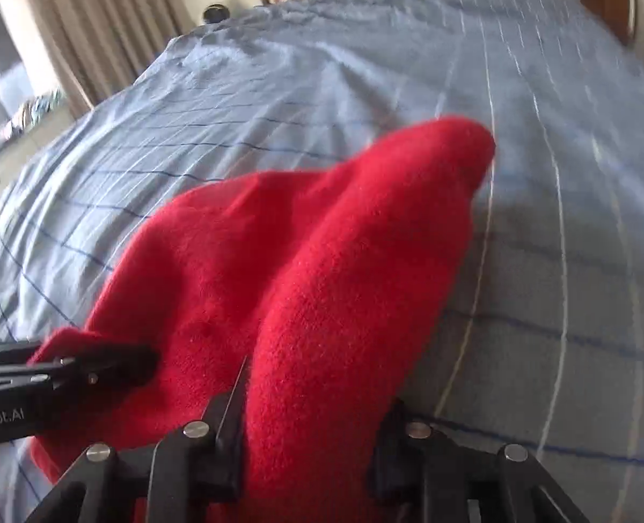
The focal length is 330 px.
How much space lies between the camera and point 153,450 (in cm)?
6.6

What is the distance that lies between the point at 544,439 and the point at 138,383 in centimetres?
16.3

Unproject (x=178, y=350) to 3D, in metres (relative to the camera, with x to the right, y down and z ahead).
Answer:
(-0.060, 0.037, 0.126)

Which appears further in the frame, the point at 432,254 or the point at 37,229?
the point at 37,229

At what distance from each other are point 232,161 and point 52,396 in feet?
0.663

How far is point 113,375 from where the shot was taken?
0.113 metres

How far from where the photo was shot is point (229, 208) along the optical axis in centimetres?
16.0

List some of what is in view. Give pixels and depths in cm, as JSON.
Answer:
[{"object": "red garment", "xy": [301, 290], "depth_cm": 9.1}, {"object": "bedspread", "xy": [569, 236], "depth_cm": 13.3}]

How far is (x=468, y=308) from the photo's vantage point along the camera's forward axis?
12.2cm

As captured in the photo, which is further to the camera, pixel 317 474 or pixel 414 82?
pixel 414 82

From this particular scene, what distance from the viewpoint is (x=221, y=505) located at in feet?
0.207

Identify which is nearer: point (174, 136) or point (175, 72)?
point (174, 136)

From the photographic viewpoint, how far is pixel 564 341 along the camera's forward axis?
0.103 meters

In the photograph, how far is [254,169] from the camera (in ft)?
0.739

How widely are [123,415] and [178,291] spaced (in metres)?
0.063

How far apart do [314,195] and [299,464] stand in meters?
0.124

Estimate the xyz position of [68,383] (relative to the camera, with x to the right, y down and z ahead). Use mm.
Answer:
(-98, 46, 94)

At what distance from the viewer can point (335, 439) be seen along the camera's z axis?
7.1 centimetres
